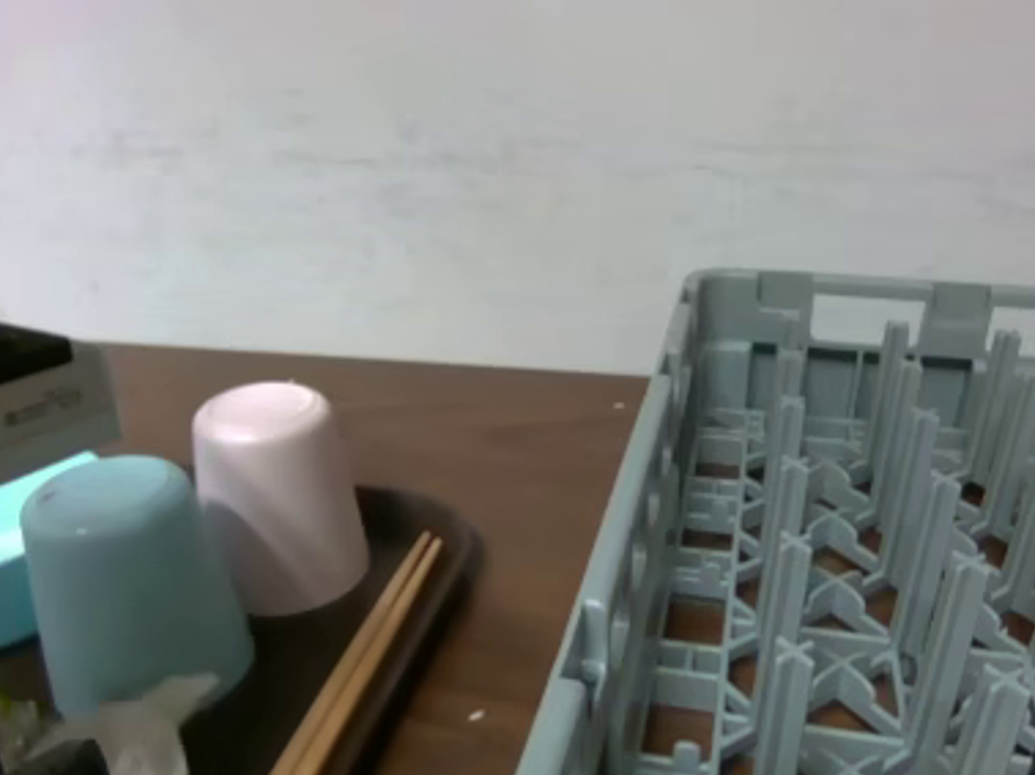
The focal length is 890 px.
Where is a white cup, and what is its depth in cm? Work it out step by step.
Pixel: (272, 464)
Edges: (249, 385), (305, 608)
Size in the image = √((305 − 249)² + (608 − 385)²) = 230 px
Real size ≈ 9.9 cm
Distance = focal length × real size ÷ size in the image = 890 × 9.9 ÷ 230 = 38.3 cm
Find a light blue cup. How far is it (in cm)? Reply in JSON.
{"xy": [132, 590], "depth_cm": 30.4}
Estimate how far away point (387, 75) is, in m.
0.555
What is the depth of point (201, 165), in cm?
60.4
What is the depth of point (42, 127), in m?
0.611
